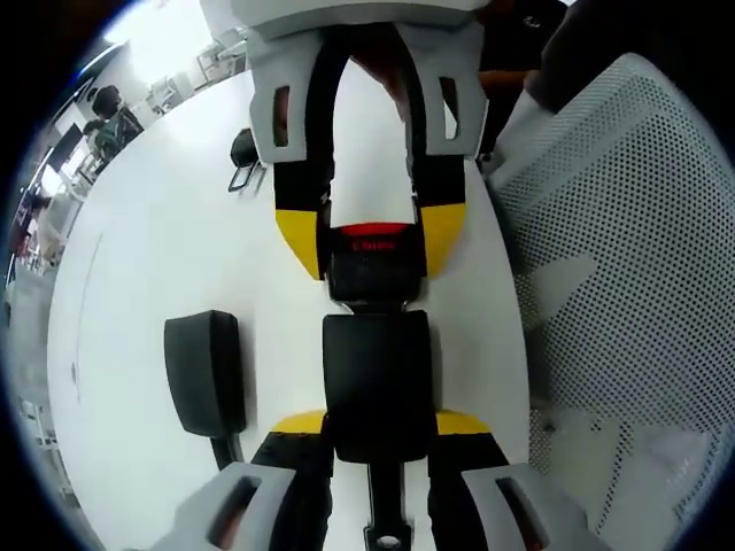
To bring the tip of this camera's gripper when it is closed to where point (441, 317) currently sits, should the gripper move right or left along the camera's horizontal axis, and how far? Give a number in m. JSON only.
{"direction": "right", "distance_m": 0.032}

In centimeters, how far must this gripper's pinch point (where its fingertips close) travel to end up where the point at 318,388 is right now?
4.2

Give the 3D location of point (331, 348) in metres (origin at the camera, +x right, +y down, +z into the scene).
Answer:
(-0.023, 0.025, 0.106)

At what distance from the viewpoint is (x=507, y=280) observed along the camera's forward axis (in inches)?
5.72

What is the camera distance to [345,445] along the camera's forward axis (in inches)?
3.87

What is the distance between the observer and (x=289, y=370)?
0.432 feet

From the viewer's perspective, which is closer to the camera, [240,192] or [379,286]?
[379,286]

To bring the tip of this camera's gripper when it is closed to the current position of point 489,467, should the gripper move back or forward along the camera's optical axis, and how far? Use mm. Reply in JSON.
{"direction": "back", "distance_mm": 61}

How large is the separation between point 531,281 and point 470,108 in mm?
131

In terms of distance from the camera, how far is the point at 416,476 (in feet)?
0.366

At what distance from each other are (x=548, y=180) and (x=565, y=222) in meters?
0.034

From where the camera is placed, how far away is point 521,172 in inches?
5.92

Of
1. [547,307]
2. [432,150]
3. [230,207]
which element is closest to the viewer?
[432,150]

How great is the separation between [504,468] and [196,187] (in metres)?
0.308

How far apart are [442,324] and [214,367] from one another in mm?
134

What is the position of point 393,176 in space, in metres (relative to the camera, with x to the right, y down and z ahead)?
(0.009, -0.089, 0.171)

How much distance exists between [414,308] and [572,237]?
11.7 centimetres

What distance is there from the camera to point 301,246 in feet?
0.394

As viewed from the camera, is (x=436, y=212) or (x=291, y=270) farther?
(x=291, y=270)

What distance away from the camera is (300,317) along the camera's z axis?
0.141 meters

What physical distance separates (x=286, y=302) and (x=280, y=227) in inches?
2.01

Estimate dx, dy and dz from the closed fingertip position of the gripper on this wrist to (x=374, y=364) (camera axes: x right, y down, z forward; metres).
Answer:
(-0.006, -0.027, -0.012)

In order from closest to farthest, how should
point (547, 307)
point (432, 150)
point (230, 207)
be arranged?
1. point (432, 150)
2. point (547, 307)
3. point (230, 207)

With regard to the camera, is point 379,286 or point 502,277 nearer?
point 379,286

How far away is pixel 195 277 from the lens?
0.496ft

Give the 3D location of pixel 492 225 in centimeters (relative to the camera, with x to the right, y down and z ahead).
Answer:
(7.9, -4.8, 15.8)

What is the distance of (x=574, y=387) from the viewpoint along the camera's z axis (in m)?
0.113
